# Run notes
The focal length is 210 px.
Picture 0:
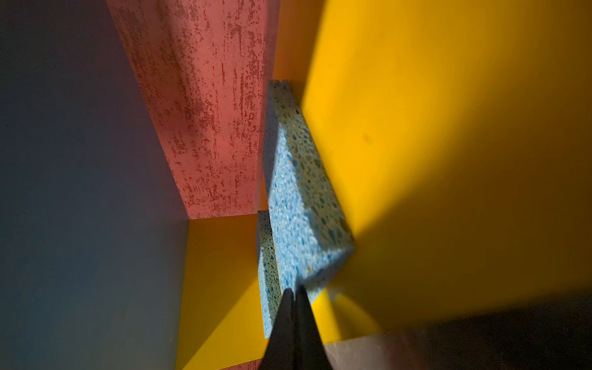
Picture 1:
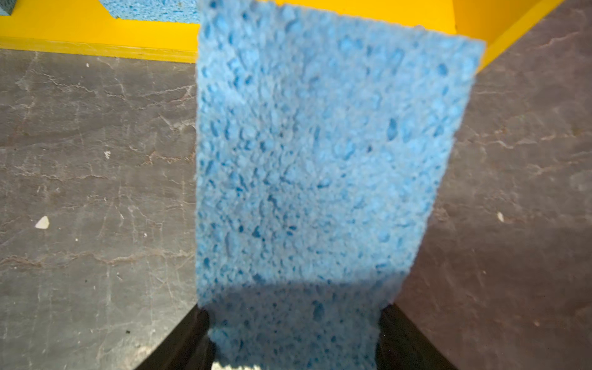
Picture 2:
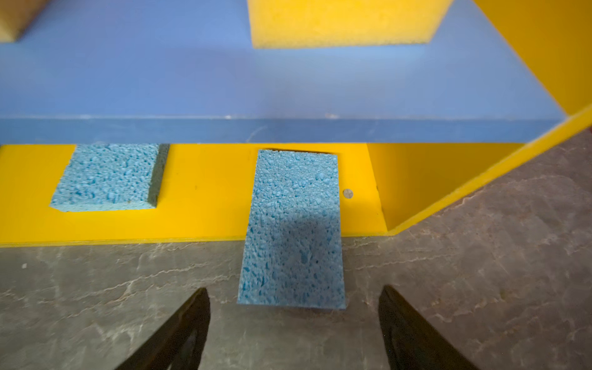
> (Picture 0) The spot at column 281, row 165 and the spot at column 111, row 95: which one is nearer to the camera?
The spot at column 281, row 165.
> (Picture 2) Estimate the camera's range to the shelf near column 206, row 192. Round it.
19 cm.
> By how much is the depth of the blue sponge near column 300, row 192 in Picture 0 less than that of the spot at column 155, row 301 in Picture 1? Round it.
5 cm.
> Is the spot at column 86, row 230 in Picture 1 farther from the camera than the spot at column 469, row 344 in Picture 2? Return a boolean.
False
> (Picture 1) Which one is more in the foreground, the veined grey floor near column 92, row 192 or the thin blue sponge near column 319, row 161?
The thin blue sponge.
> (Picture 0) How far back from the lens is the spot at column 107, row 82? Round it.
14 cm.
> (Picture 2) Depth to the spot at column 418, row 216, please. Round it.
16 cm.
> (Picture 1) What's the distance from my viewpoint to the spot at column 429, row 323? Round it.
14 cm.
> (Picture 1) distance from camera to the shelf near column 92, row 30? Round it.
16 cm.
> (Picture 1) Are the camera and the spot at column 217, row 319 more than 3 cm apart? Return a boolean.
True
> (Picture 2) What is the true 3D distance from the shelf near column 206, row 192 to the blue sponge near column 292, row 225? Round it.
9 cm.
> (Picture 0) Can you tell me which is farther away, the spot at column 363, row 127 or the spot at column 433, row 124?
The spot at column 363, row 127.
